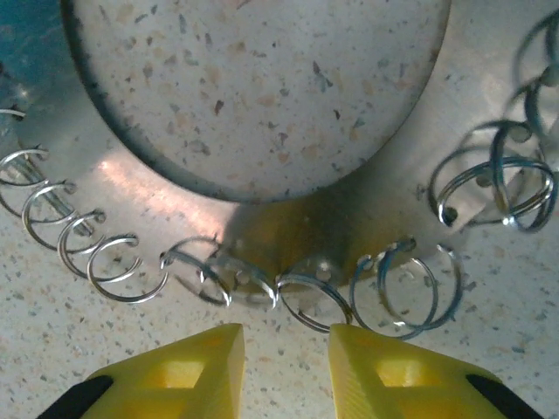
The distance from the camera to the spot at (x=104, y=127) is 9.3 centimetres.
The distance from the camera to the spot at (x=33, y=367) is 13.6 centimetres.
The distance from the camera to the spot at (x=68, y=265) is 11.3 centimetres.
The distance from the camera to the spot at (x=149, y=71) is 8.5 centimetres.
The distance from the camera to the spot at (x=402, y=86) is 7.6 centimetres.
